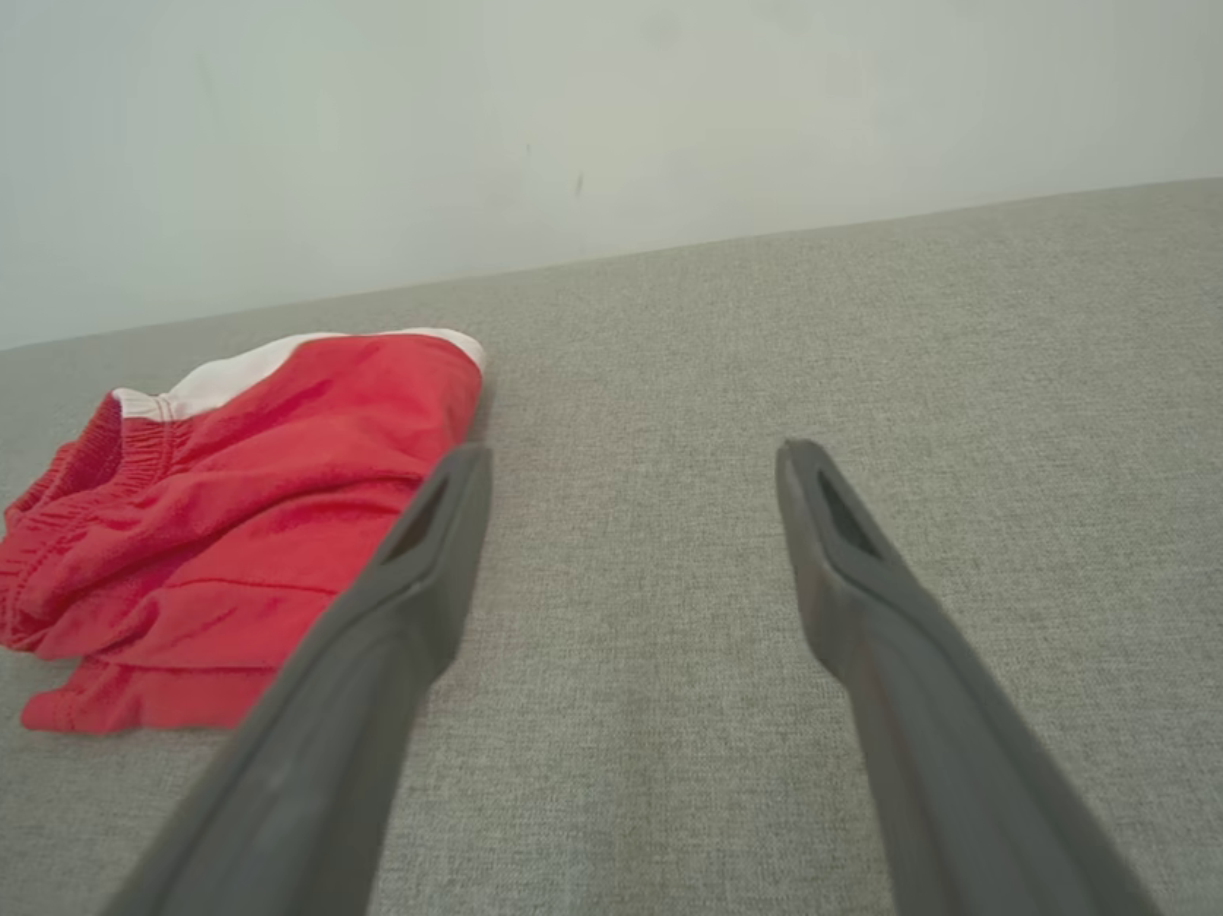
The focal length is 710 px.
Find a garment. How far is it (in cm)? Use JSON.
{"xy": [206, 516], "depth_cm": 22.4}
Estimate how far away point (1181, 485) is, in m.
0.223
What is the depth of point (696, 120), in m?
0.542
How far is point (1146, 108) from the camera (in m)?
0.511
